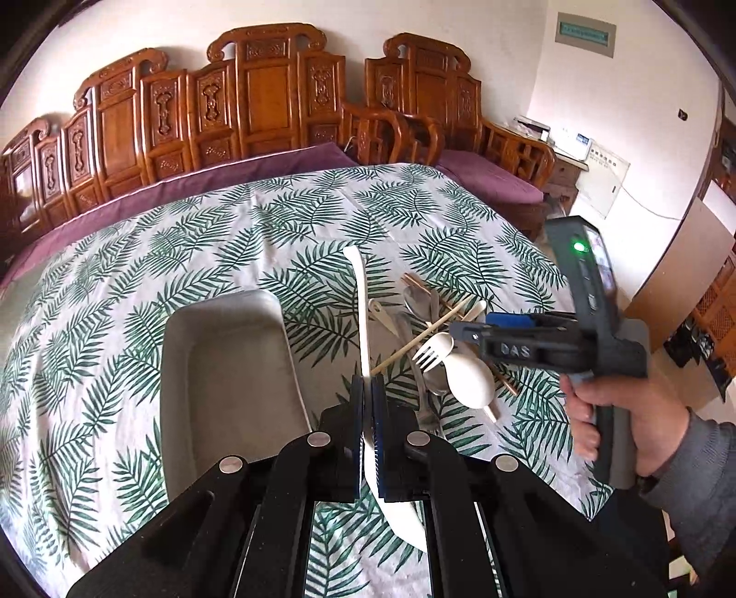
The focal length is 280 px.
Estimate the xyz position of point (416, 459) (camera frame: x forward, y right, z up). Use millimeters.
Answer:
(74, 14, -43)

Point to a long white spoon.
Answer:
(361, 313)

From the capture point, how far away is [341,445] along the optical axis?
79 mm

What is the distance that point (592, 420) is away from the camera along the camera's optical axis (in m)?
0.156

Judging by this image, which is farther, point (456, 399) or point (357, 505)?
point (456, 399)

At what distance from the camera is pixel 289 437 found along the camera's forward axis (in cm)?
22.6

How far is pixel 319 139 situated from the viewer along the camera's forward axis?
1.085m

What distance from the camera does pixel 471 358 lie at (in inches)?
10.35

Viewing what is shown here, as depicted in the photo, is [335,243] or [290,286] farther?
[335,243]

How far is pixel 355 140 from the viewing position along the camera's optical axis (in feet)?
3.232

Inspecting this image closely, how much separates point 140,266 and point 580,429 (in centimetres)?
60.4

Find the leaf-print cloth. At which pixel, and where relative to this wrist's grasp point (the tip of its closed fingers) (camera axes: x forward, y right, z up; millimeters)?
[138, 276], offset (209, -364, 93)

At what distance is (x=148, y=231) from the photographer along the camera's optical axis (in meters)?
0.424

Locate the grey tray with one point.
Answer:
(230, 391)

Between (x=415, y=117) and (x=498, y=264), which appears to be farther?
(x=415, y=117)

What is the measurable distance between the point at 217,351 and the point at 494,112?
1.926m

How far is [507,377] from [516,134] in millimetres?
1471

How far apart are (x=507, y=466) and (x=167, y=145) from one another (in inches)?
54.32

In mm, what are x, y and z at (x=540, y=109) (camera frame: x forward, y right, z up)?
(1299, 1193, 1408)

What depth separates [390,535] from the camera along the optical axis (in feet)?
0.577
